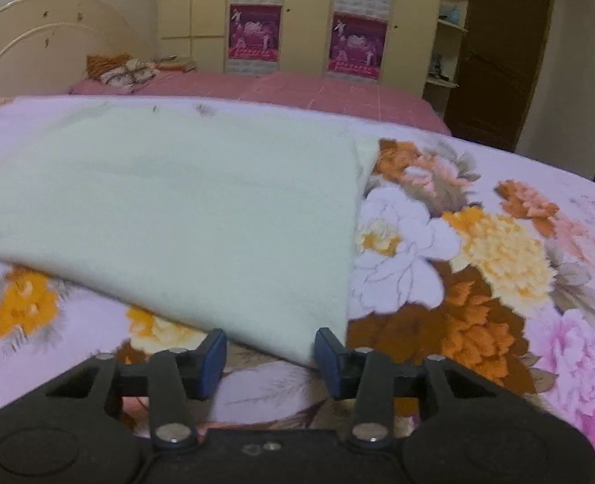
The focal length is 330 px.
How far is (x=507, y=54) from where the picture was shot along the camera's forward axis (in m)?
2.33

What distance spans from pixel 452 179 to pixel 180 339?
30.5 centimetres

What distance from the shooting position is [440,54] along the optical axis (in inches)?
97.38

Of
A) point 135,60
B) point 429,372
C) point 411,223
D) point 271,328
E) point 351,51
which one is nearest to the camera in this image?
point 429,372

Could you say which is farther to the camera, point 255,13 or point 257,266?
point 255,13

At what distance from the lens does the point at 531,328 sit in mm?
180

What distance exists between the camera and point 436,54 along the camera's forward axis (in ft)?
8.10

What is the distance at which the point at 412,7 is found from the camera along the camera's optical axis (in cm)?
188.0

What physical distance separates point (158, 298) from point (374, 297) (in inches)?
4.77

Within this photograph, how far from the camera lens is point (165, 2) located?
198.3 cm

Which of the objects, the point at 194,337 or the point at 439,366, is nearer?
the point at 439,366

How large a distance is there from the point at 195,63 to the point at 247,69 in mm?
433

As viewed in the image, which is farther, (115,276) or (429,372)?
(115,276)

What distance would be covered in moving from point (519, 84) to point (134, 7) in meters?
3.38

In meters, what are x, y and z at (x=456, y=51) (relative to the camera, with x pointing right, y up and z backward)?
(1.458, 1.738, -2.429)

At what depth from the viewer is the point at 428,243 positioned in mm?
238

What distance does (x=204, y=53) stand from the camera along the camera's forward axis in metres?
2.27

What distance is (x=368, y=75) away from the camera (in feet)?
7.47

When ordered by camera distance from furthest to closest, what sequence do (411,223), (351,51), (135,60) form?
1. (351,51)
2. (135,60)
3. (411,223)

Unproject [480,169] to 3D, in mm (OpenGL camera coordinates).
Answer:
(223, 91, -359)

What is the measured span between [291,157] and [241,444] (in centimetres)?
23.2

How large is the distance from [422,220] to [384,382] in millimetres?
207

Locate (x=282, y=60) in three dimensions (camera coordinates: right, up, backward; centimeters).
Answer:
(-9.5, 137.4, -227.3)
